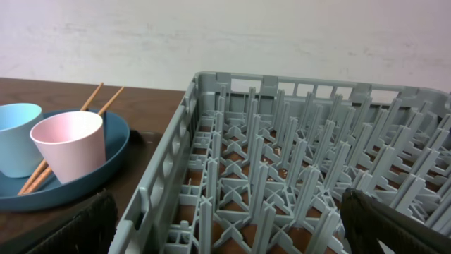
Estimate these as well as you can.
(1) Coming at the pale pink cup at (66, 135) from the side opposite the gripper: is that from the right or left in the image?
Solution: left
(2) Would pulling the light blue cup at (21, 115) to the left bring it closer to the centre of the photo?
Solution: no
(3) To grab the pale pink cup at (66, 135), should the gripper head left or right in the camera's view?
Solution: left
